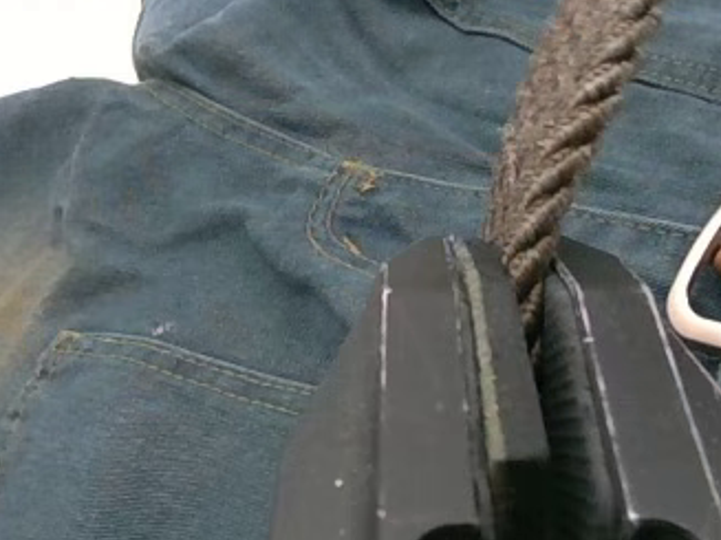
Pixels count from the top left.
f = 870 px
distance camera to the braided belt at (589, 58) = 7.7 cm
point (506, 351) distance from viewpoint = 6.8 cm
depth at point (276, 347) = 24.7 cm
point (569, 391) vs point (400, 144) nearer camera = point (569, 391)
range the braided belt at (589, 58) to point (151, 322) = 21.5 cm
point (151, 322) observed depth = 27.2 cm
